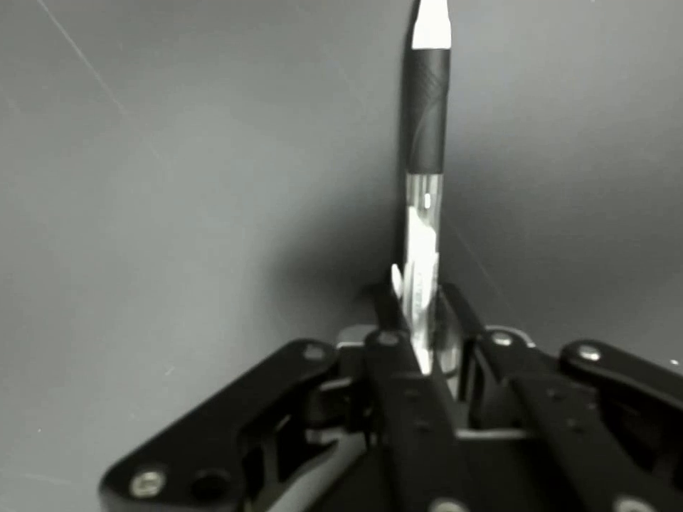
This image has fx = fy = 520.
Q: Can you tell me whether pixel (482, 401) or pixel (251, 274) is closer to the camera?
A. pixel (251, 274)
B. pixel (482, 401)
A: B
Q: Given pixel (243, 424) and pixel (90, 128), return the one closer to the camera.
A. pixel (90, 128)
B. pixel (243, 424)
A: B
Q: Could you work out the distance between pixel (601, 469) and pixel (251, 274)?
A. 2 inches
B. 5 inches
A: B
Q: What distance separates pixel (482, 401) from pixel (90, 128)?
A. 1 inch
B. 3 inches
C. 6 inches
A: C
